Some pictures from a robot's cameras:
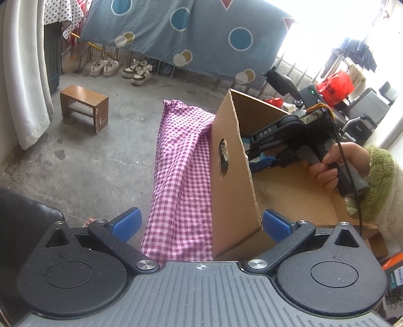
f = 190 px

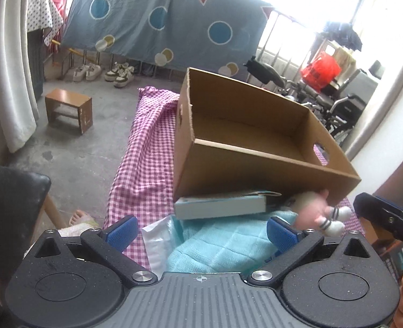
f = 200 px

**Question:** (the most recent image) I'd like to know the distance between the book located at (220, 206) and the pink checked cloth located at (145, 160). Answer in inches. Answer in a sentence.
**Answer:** The 3D distance between the book located at (220, 206) and the pink checked cloth located at (145, 160) comes to 6.7 inches.

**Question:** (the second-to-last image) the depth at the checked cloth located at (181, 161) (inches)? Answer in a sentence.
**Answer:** Looking through the camera, the checked cloth located at (181, 161) is about 11.3 inches away.

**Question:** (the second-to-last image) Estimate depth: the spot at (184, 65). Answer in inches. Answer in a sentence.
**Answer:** The scene depth at the spot at (184, 65) is 57.8 inches.

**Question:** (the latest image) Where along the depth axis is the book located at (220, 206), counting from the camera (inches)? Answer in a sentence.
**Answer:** The distance between the lens and the book located at (220, 206) is 9.0 inches.

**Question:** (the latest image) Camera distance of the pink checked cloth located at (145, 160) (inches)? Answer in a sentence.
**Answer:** The camera is separated from the pink checked cloth located at (145, 160) by 13.3 inches.

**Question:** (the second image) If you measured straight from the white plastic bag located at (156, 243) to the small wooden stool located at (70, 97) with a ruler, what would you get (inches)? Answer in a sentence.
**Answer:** Taking depth into account, the white plastic bag located at (156, 243) and the small wooden stool located at (70, 97) are 39.6 inches apart.

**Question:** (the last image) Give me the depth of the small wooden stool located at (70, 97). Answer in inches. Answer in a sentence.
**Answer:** The camera is separated from the small wooden stool located at (70, 97) by 34.3 inches.

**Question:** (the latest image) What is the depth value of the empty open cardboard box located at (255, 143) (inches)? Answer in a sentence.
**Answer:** The z-distance from the camera to the empty open cardboard box located at (255, 143) is 19.1 inches.

